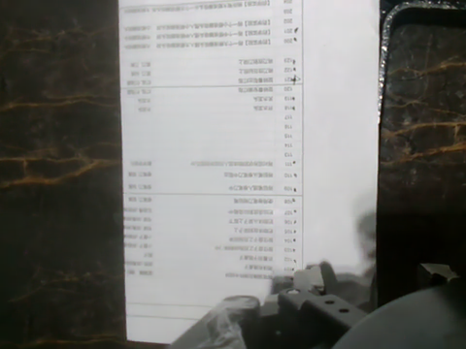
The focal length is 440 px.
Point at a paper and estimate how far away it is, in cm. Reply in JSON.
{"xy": [249, 72], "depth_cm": 24.8}
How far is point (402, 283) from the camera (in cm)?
25.3
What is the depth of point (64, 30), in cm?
26.3
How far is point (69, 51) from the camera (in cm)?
26.4
